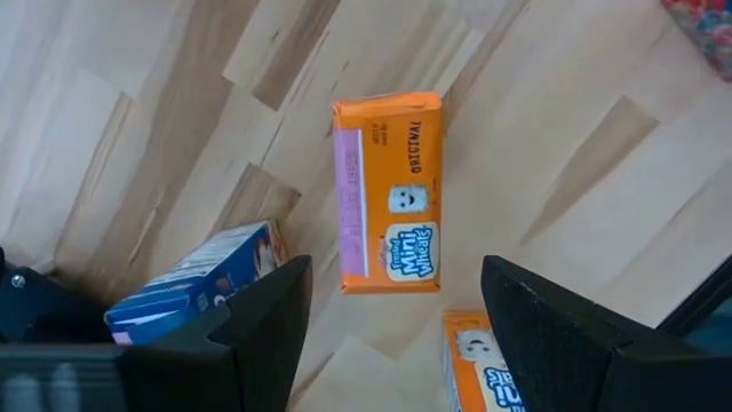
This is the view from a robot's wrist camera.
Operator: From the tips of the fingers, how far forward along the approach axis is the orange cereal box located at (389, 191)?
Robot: About 28 millimeters
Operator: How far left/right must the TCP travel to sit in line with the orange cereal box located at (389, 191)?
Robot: Left by 3 millimeters
